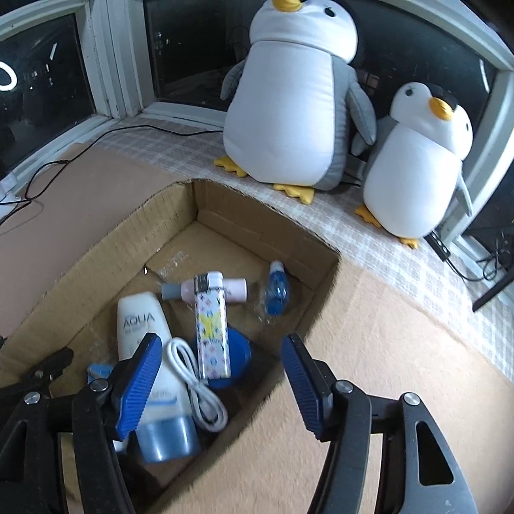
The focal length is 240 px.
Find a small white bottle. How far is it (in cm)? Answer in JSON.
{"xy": [165, 431], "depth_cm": 13.4}
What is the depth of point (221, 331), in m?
0.177
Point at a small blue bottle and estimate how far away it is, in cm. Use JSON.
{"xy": [278, 293], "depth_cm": 18.8}
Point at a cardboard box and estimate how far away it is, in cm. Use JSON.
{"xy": [194, 227], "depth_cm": 26.6}
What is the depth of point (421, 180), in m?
0.189
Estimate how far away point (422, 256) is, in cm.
25.7
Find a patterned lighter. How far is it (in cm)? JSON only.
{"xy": [212, 338], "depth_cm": 17.5}
